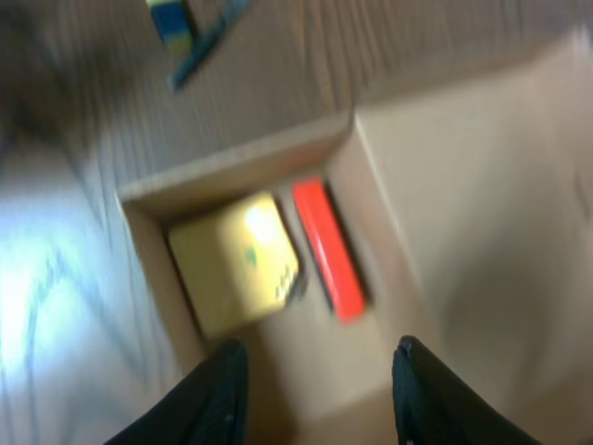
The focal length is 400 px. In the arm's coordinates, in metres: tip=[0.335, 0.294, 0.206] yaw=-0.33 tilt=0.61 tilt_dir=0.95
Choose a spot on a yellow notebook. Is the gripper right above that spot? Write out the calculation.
Yellow notebook: pixel (236, 258)
Going straight down, the gripper lands at: (262, 311)
Offset right in the picture ≈ -0.020 m
Offset up in the picture ≈ 0.037 m
Picture right, in the arm's axes = (cos(yaw), sin(yaw)) = (cos(-0.33), sin(-0.33)) = (0.946, -0.324)
Picture up, in the arm's axes = (-sin(yaw), cos(yaw)) = (0.324, 0.946)
Move = offset right × picture right + offset up × picture up = -0.020 × (0.946, -0.324) + 0.037 × (0.324, 0.946) = (-0.007, 0.041) m
Goal = tip + move = (0.335, 0.294) + (-0.007, 0.041) = (0.328, 0.335) m
Distance to move = √((-0.007)² + 0.041²) = 0.042 m
Lined up (within 0.02 m)? 0.042 ≥ 0.02, so no
